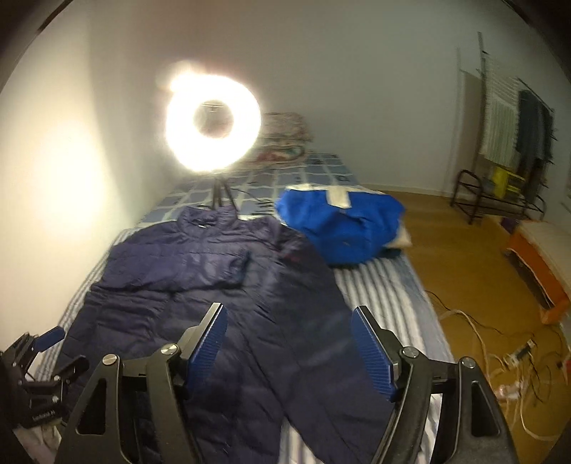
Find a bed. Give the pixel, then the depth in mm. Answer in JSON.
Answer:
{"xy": [389, 296], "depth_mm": 437}

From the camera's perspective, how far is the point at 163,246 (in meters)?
0.568

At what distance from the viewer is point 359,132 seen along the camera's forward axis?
5.200 feet

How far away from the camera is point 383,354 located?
0.077 meters

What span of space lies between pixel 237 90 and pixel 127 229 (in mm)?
706

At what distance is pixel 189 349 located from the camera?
7.8cm

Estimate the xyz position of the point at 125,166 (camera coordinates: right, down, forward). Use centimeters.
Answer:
(-69.0, -33.3, 70.2)

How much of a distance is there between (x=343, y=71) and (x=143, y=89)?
141.0 centimetres

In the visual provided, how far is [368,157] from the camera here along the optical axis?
5.618ft

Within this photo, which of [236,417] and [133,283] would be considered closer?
[236,417]

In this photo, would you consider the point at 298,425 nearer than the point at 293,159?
Yes

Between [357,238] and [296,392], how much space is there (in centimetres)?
34.9

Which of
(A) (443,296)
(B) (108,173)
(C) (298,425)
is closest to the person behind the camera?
(C) (298,425)

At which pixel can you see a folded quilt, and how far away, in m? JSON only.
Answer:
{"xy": [286, 143], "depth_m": 1.143}

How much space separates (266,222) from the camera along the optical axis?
0.608 meters

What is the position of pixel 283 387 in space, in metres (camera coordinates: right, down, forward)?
(-0.006, 0.216, 0.283)

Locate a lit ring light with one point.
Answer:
(212, 123)

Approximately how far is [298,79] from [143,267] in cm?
164.7

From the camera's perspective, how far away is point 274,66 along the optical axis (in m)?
1.277

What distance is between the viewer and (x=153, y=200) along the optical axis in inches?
37.60

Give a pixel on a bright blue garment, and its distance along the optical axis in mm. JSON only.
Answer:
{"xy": [343, 228], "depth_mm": 505}
